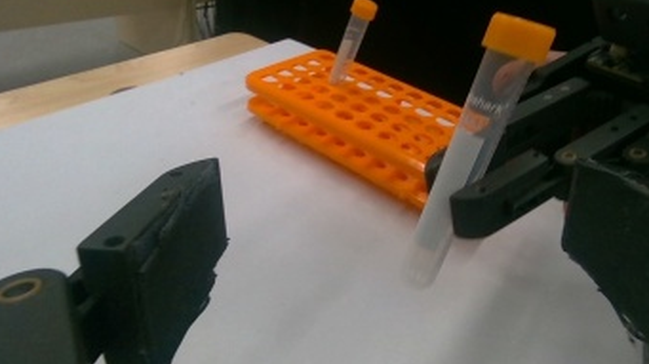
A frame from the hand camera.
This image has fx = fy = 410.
how long the orange cap at pixel [518, 37] is? -> Approximately 0.020 m
the orange cap at pixel [518, 37] how wide -> Approximately 0.011 m
Which is closer to the camera if you compare the orange-capped tube at pixel [364, 6] and the orange cap at pixel [518, 37]? -> The orange cap
